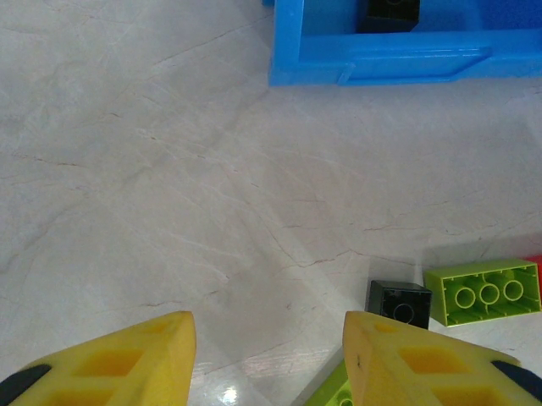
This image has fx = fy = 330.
**Question:** If the box drawn around the black lego at (398, 303) is expanded until it covers the green lego at (483, 292) too, which vertical edge of the box stays where it was, the right or left one?
A) left B) right
**Answer:** A) left

**Question:** Pushing the green lego at (483, 292) away from the black lego at (398, 303): right or left, camera view?
A) left B) right
**Answer:** B) right

